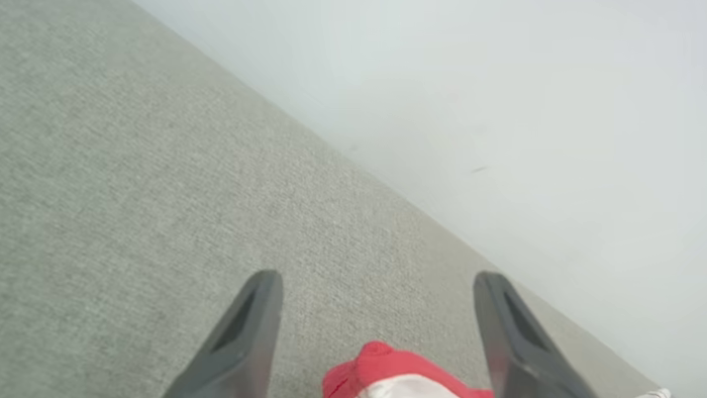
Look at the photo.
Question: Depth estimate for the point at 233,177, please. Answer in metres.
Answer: 0.231 m

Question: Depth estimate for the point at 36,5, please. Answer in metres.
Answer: 0.233 m

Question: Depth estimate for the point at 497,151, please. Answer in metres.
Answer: 0.529 m

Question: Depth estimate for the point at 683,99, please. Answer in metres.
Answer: 0.486 m

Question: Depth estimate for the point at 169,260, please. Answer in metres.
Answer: 0.173 m

